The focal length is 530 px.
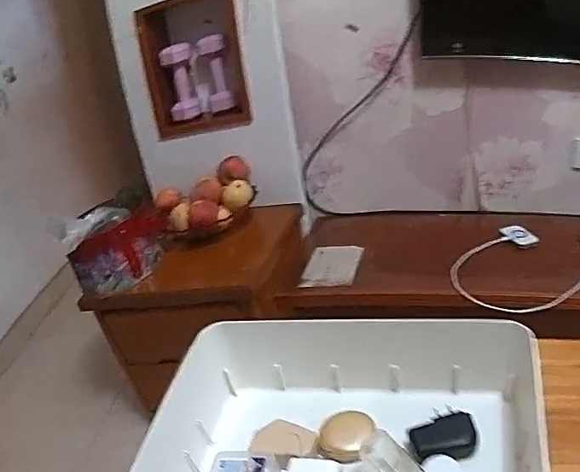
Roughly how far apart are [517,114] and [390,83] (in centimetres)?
32.6

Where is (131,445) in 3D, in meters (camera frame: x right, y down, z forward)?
(-0.487, 0.558, 1.409)

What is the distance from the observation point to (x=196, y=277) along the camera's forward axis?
1.161 meters

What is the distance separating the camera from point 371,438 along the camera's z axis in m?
0.425

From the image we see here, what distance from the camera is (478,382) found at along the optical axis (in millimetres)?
452

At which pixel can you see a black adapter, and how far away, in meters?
(443, 438), 0.396 meters

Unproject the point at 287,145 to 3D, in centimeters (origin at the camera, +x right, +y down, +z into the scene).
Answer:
(-1.4, -23.4, 135.8)

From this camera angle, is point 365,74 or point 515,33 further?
point 365,74

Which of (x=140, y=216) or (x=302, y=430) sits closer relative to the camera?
(x=302, y=430)

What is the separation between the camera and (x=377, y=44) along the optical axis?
4.150 feet

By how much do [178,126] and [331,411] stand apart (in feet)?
3.615

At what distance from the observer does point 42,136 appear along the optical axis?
2.330m

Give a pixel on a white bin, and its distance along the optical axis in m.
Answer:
[542,454], 0.294 m

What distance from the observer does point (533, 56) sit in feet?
3.617

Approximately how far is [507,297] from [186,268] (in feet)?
2.354

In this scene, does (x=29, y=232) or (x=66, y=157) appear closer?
(x=29, y=232)

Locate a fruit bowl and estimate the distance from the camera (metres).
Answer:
(205, 206), 1.242 metres

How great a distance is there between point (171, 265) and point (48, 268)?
1.442m

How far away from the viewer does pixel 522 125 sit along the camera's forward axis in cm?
124.2

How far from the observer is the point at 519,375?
0.421 meters
